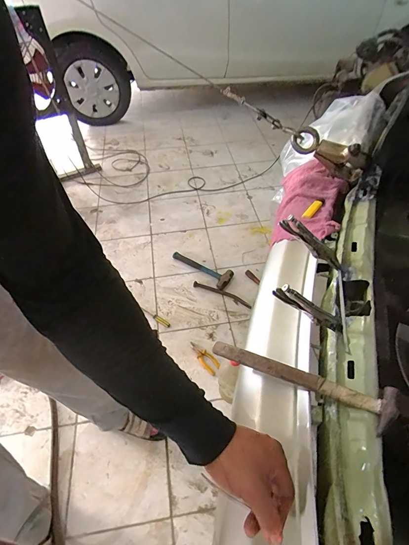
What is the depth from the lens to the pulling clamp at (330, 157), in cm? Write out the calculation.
Opposite edges: (294, 132), (363, 170)
Real size across the line of sight ~ 19.7 cm
Size in the image = sqrt((363 - 294)**2 + (170 - 132)**2) = 79 px
Focal length ~ 300 px
Depth = focal length * real size / size in the image = 300 * 19.7 / 79 = 74.8 cm
